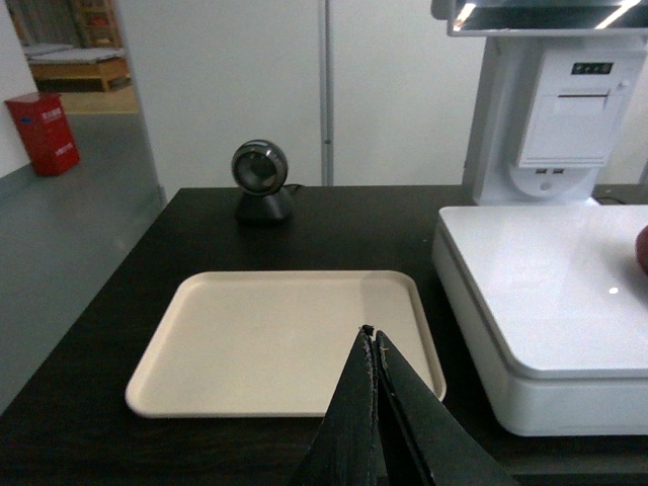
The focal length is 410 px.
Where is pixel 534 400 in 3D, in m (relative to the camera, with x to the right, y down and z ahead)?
(0.154, 0.116, 0.313)

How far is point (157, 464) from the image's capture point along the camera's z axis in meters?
0.34

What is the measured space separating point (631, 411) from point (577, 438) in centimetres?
5.2

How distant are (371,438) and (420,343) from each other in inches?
15.45

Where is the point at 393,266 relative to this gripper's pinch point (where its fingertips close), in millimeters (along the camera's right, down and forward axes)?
(74, -1, 474)

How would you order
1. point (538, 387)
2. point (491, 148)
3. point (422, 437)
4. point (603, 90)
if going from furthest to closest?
point (491, 148), point (603, 90), point (538, 387), point (422, 437)

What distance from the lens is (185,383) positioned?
1.320ft

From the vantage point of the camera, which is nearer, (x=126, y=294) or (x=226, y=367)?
(x=226, y=367)

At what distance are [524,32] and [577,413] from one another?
392mm

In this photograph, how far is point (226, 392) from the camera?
0.39 m

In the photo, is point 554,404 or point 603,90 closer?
point 554,404

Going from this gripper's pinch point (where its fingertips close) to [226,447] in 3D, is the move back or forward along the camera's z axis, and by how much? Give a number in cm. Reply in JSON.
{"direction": "forward", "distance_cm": 24.8}

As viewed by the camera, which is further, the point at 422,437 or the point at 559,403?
the point at 559,403

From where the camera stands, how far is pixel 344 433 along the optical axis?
0.07 m

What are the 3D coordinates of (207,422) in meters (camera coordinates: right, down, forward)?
(-0.116, 0.157, 0.369)

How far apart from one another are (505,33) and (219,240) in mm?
475

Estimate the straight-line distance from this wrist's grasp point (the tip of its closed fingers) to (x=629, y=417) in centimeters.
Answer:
33.4

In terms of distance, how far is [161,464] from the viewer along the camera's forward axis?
33.6 centimetres

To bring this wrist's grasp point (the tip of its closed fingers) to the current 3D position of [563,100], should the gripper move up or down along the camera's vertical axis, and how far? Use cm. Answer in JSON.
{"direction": "up", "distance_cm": 21.1}

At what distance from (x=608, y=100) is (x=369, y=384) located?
583 millimetres

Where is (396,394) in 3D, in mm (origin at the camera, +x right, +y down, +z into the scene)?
(12, 27, 76)

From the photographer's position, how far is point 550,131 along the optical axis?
0.52 meters

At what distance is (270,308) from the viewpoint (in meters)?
0.50

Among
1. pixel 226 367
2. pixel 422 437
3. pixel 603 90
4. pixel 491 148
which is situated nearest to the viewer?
pixel 422 437

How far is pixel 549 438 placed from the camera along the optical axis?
0.35 meters

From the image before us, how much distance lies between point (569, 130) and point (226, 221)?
0.53 meters

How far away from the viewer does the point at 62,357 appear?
0.43m
